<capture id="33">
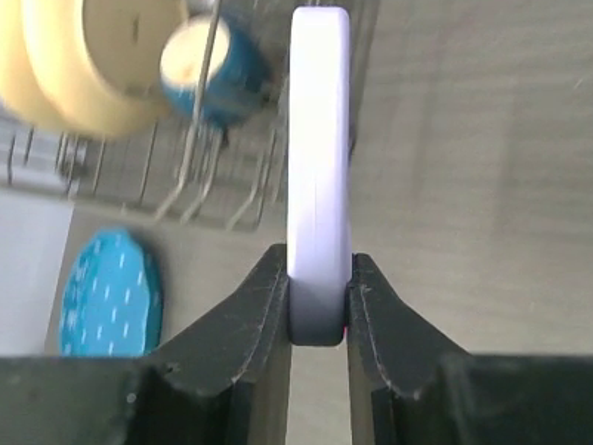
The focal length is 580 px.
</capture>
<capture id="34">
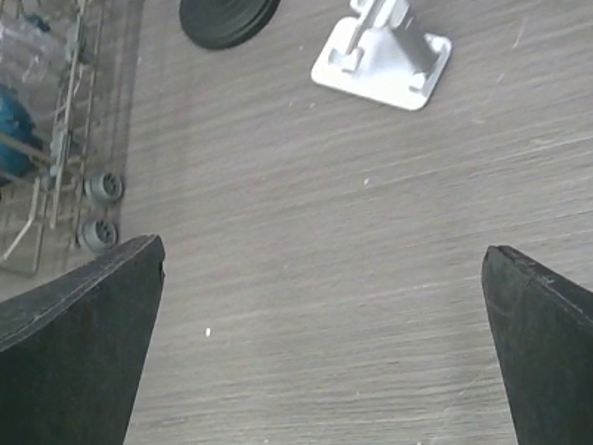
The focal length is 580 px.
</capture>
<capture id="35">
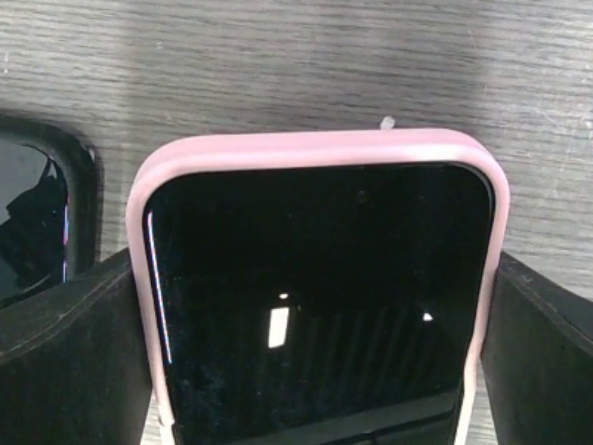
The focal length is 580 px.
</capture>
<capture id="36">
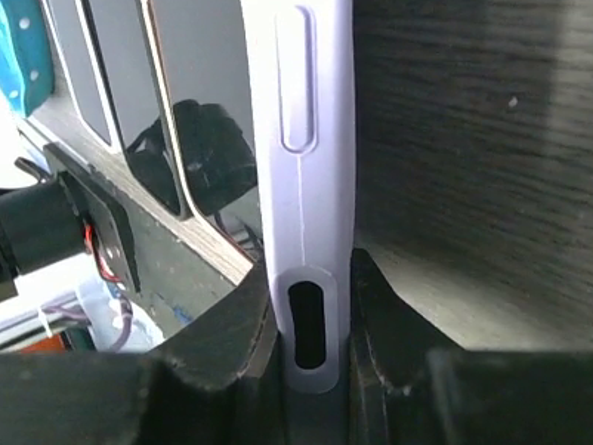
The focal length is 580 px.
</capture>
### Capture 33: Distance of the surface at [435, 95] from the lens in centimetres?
about 42.7 centimetres

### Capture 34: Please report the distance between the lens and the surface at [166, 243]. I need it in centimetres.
about 51.4 centimetres

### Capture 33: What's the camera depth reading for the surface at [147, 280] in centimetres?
about 62.1 centimetres

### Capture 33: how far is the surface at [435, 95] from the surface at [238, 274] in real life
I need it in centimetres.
about 24.6 centimetres

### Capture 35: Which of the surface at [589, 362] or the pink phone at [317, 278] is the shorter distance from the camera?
the surface at [589, 362]

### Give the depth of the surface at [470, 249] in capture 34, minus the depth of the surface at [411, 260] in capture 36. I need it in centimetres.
25.5 centimetres

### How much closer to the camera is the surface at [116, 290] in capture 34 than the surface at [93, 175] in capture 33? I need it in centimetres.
66.1 centimetres

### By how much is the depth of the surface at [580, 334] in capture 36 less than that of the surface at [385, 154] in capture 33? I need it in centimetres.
34.8 centimetres

